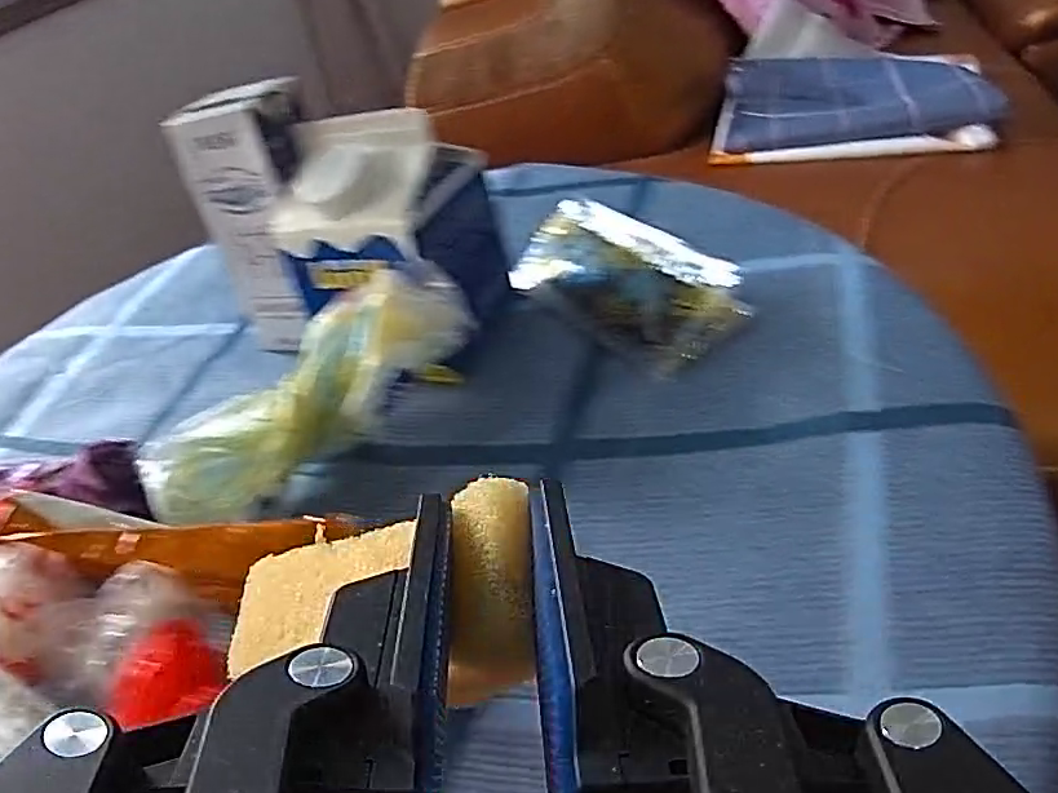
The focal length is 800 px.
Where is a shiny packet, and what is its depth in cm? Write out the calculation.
Location: (631, 271)
Edges: (604, 347), (662, 230)
Span in the image = sqrt((662 - 604)**2 + (347 - 230)**2) = 131 px
Physical span ~ 5.8 cm
Depth = focal length * physical span / span in the image = 800 * 5.8 / 131 = 35.4 cm
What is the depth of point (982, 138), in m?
0.81
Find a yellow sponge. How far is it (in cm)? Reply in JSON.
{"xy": [488, 575], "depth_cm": 10.7}
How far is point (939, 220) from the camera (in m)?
0.73
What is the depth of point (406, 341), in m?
0.28
